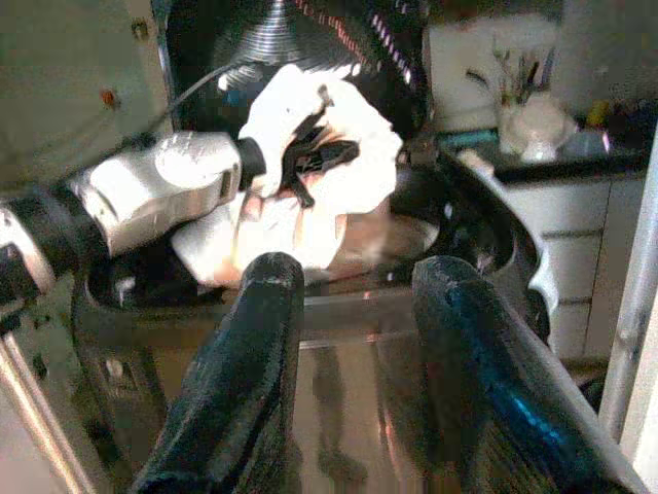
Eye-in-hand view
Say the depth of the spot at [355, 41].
about 0.615m
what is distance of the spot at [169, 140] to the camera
about 0.321m
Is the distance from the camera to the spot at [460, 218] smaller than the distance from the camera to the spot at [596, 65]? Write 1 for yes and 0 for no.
1
